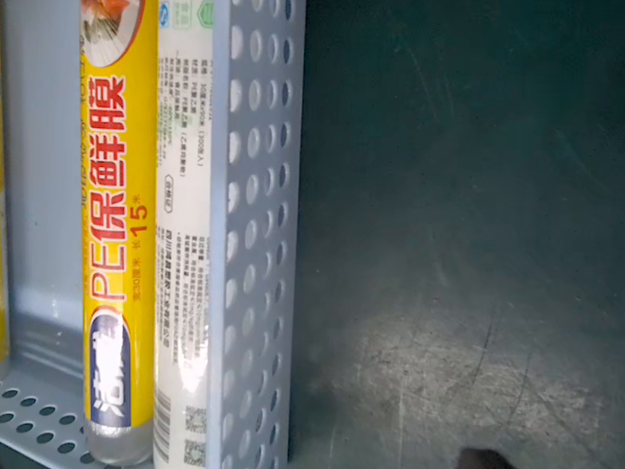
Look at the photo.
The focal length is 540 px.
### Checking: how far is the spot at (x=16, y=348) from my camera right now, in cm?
30.4

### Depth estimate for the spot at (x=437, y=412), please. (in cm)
23.2

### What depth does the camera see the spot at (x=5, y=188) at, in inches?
11.2

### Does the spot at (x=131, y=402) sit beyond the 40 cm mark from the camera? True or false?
False.

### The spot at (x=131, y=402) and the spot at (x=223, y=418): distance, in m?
0.080

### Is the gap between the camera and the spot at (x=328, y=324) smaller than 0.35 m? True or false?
True.

